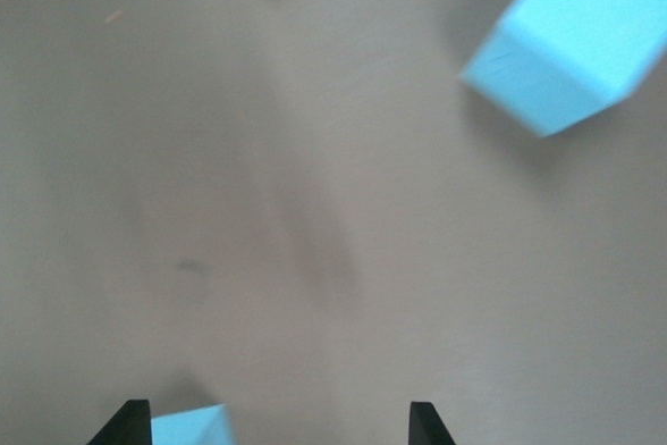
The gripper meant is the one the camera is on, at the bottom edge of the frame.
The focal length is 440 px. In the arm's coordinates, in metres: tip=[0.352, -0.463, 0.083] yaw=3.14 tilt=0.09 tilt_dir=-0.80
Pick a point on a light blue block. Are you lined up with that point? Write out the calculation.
Light blue block: pixel (570, 50)
Going straight down, the gripper lands at: (301, 362)
Error right in the picture ≈ 0.122 m
Error up in the picture ≈ 0.147 m
Picture right, in the arm's axes = (cos(yaw), sin(yaw)) = (cos(3.14), sin(3.14)) = (-1.000, 0.002)
Picture up, in the arm's axes = (-sin(yaw), cos(yaw)) = (-0.002, -1.000)
Move = error right · picture right + error up · picture up = 0.122 · (-1.000, 0.002) + 0.147 · (-0.002, -1.000) = (-0.122, -0.147) m
New position = tip + move = (0.352, -0.463) + (-0.122, -0.147) = (0.230, -0.610) m
Length of the move = √((-0.122)² + (-0.147)²) = 0.191 m
Lined up (within 0.02 m)? 0.191 ≥ 0.02, so no
